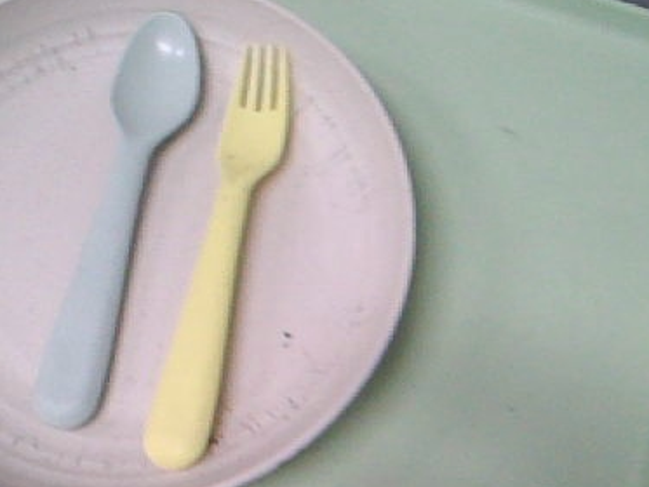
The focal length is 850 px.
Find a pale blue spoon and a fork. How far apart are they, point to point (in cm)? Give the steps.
Pale blue spoon: at (155, 93), depth ~ 32.3 cm
Fork: at (256, 119), depth ~ 32.4 cm
Difference in the image plane ~ 3.9 cm
Depth difference = 32.4 - 32.3 = 0.1 cm
Distance = sqrt(difference in the image plane**2 + depth difference**2) = sqrt(3.9**2 + 0.1**2) = 3.9 cm
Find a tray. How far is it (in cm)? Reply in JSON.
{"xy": [573, 124], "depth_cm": 33.2}
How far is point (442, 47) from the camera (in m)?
0.34
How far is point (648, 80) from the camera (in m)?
0.34
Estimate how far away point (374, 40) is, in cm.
34.4
